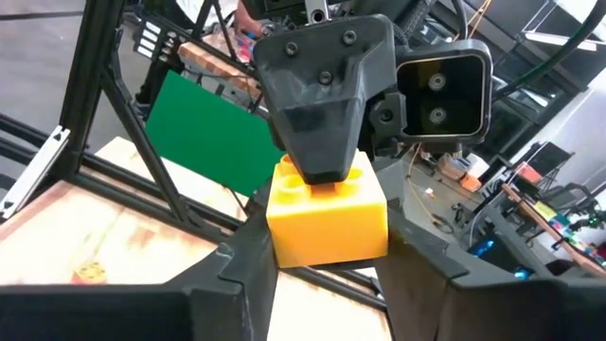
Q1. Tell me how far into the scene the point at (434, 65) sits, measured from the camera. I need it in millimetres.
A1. 156

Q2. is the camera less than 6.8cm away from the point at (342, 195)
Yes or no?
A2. no

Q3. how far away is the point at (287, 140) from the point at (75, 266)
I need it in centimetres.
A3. 49.9

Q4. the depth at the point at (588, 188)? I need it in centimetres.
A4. 373.0

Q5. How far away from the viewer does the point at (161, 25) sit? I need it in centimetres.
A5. 149.2

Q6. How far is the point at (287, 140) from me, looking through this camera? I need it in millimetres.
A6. 96

